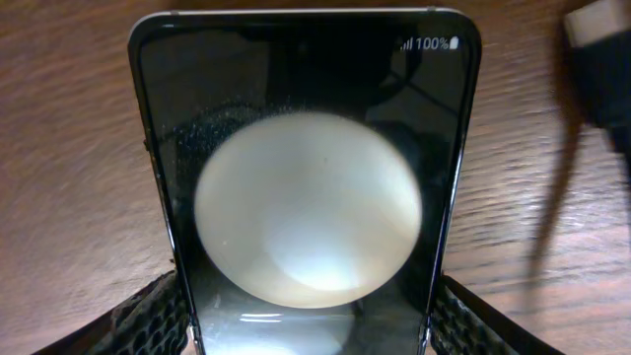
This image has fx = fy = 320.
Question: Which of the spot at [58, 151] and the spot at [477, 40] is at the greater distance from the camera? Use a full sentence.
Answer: As for the spot at [58, 151] and the spot at [477, 40], the farther away is the spot at [58, 151].

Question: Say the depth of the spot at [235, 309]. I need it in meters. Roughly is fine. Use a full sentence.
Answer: The spot at [235, 309] has a depth from the camera of 0.09 m.

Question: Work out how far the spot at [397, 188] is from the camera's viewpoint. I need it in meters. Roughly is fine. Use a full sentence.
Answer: The spot at [397, 188] sits 0.07 m from the camera.

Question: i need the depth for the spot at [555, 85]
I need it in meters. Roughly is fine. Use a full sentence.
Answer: Relative to the camera, the spot at [555, 85] sits at a depth of 0.07 m.

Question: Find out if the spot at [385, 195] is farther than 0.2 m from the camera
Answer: no

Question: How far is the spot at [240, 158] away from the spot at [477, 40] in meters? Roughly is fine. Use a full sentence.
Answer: The straight-line distance between the spot at [240, 158] and the spot at [477, 40] is 0.05 m.

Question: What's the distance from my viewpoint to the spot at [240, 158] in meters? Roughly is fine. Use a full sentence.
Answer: The distance between the camera and the spot at [240, 158] comes out to 0.07 m.

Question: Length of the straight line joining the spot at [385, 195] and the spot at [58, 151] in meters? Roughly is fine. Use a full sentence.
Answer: Taking depth into account, the spot at [385, 195] and the spot at [58, 151] are 0.09 m apart.

